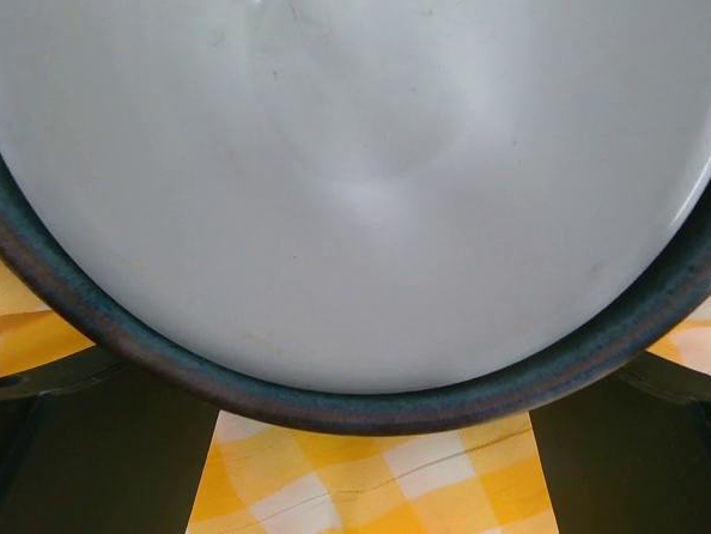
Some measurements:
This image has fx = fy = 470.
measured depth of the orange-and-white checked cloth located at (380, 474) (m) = 0.17
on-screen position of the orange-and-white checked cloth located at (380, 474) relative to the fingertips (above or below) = below
